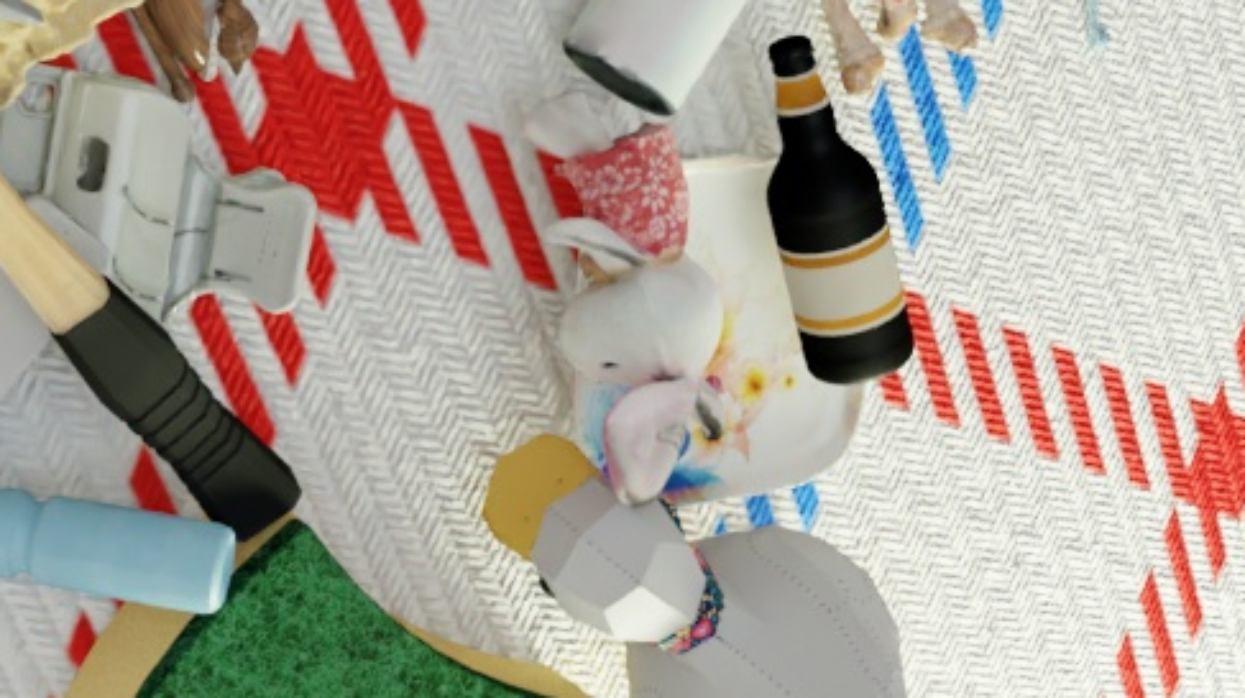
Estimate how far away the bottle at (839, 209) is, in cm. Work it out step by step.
Edges: (786, 37), (868, 383)
Physical size ≈ 18.2 cm
Size in pixels = √((868 - 786)² + (383 - 37)²) = 356 px
Focal length ≈ 2350 px
Depth = focal length · physical size / size in pixels = 2350 · 18.2 / 356 = 120.1 cm
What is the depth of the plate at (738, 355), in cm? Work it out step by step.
Edges: (709, 156), (709, 501)
Physical size ≈ 18.1 cm
Size in pixels = 501 - 156 = 345 px
Depth = focal length · physical size / size in pixels = 2350 · 18.1 / 345 = 123.3 cm
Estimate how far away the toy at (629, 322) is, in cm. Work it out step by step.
Edges: (613, 96), (657, 500)
Physical size ≈ 19.5 cm
Size in pixels = √((657 - 613)² + (500 - 96)²) = 406 px
Depth = focal length · physical size / size in pixels = 2350 · 19.5 / 406 = 112.9 cm
